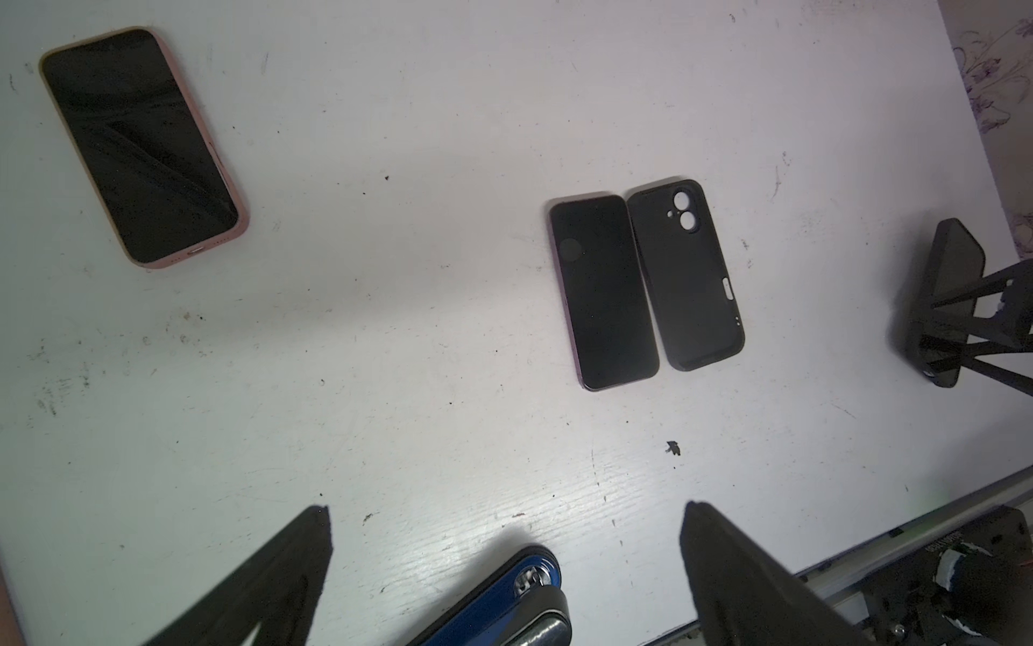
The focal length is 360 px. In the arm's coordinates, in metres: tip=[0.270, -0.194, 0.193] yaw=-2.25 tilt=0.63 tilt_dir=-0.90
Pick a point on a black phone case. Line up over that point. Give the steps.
Black phone case: at (683, 261)
Where the gripper would land: (466, 428)
Error right in the image ≈ 0.188 m
Error up in the image ≈ 0.130 m
Image right, in the arm's axes = (cos(yaw), sin(yaw)) = (cos(-2.25), sin(-2.25)) = (-0.628, -0.778)
Image up, in the arm's axes = (-sin(yaw), cos(yaw)) = (0.778, -0.628)
Move = error right · image right + error up · image up = 0.188 · (-0.628, -0.778) + 0.130 · (0.778, -0.628) = (-0.017, -0.228) m
Goal = tip + move = (0.270, -0.194) + (-0.017, -0.228) = (0.253, -0.422) m
Length of the move = √((-0.017)² + (-0.228)²) = 0.229 m
Lined up already (within 0.02 m)? 0.229 ≥ 0.02, so no
